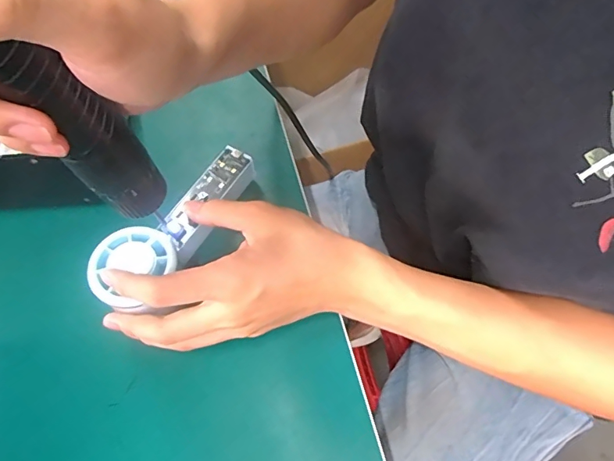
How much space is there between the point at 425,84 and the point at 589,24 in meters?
0.124

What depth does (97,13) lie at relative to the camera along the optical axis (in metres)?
0.153

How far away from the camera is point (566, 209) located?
261 millimetres

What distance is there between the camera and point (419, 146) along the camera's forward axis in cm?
36.2

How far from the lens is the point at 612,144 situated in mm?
215

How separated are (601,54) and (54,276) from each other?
1.328 ft

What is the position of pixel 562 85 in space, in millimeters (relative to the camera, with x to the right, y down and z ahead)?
(125, -71, 228)

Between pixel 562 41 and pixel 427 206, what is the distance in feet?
0.617

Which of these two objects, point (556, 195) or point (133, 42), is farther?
point (556, 195)

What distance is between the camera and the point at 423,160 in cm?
36.7

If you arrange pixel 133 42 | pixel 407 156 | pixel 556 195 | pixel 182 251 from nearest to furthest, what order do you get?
pixel 133 42, pixel 556 195, pixel 182 251, pixel 407 156

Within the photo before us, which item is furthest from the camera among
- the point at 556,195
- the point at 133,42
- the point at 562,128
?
the point at 556,195

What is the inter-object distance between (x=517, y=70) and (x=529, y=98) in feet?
0.053

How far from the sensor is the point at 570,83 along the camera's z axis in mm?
223

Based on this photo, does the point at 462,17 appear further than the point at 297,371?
No

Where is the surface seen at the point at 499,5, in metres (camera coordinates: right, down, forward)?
(0.100, -0.117, 0.242)

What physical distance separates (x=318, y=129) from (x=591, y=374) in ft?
3.141

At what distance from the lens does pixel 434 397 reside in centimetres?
44.7

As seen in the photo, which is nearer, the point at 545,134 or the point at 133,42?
the point at 133,42

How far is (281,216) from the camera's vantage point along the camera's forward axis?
31.1cm

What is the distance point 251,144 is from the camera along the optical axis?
41.6 cm

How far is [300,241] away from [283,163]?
128 millimetres

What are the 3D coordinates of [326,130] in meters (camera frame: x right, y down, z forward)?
(0.048, -0.254, 1.180)
